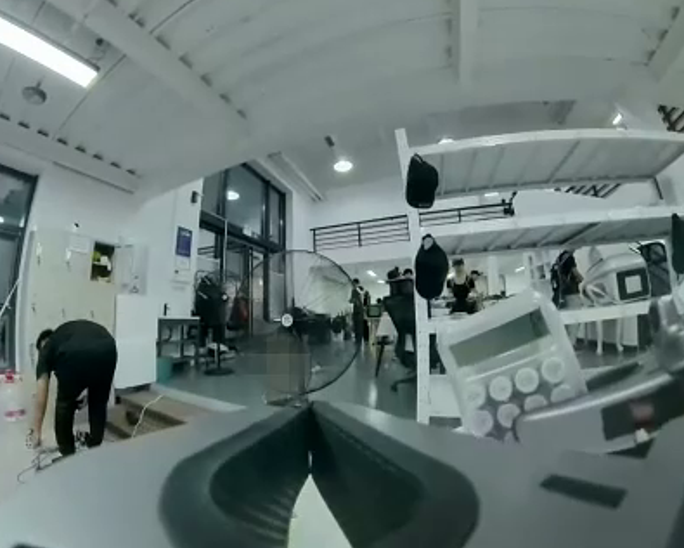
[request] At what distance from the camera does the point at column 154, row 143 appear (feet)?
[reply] 7 ft
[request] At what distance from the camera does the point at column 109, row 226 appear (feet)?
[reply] 8 ft
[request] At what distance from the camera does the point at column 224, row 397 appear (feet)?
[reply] 7 ft
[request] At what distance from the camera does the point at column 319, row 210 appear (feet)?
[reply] 26 ft
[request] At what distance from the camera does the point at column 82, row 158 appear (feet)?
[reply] 6 ft
